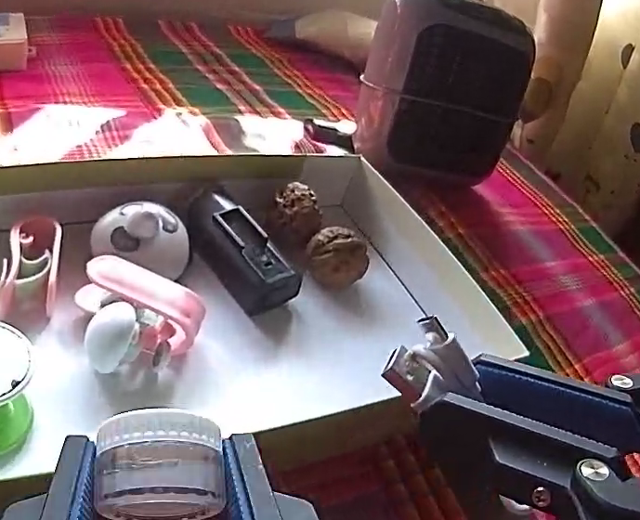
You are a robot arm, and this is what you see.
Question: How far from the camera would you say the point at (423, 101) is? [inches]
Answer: 13.8 inches

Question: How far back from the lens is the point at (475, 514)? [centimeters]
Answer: 20.7 centimeters

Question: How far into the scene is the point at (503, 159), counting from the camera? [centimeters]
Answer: 52.0 centimeters

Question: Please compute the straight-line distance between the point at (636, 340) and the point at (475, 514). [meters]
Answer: 0.226 meters

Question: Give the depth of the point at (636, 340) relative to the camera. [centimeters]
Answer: 35.8 centimeters

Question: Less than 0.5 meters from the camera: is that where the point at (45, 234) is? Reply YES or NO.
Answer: YES

